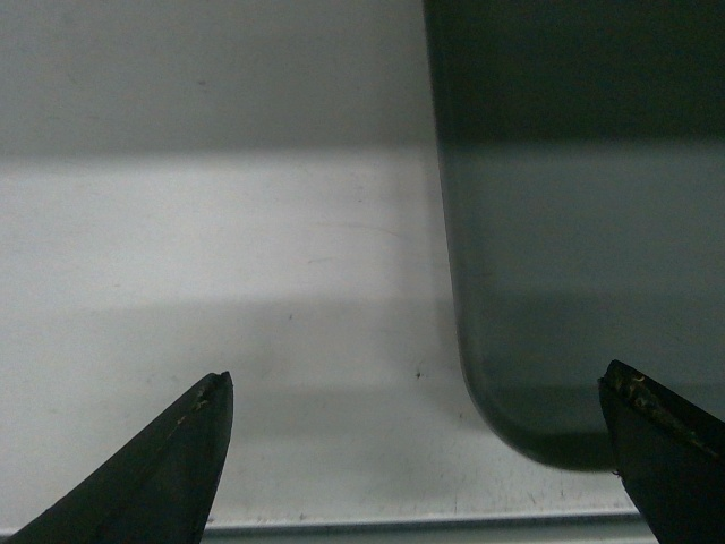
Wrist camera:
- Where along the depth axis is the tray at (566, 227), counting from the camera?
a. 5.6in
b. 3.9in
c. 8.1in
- a. 5.6in
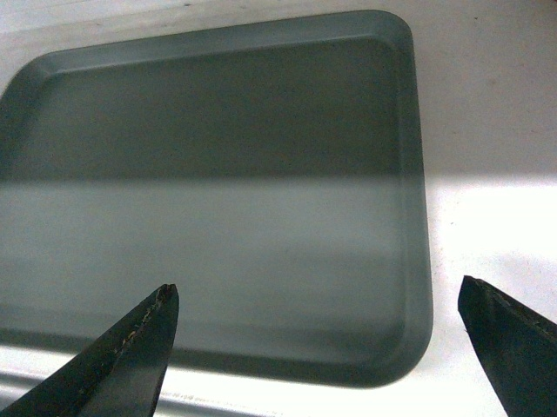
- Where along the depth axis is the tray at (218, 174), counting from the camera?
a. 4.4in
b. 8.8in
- b. 8.8in
